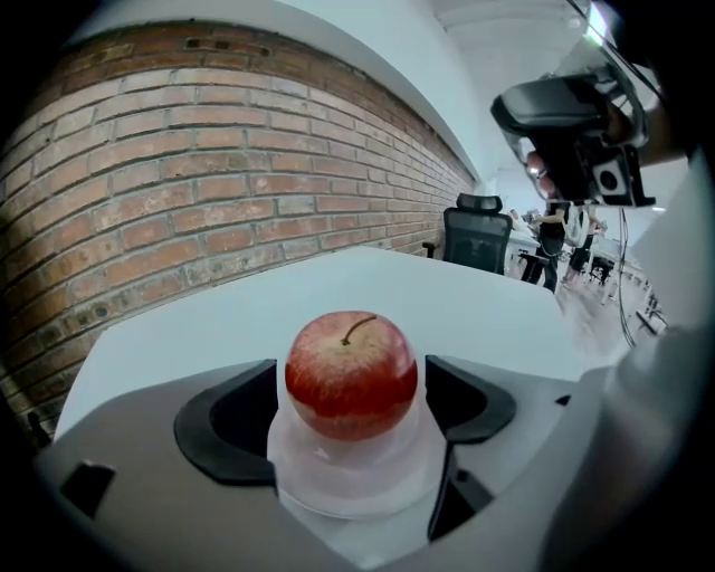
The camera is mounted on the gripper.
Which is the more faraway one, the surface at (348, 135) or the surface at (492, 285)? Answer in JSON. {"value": "surface at (348, 135)"}
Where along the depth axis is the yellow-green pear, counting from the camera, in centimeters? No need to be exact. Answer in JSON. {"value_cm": null}
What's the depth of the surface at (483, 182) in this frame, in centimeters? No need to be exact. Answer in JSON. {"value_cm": 200}
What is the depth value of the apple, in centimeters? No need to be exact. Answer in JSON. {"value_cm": 6}
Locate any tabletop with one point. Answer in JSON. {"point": [469, 296]}
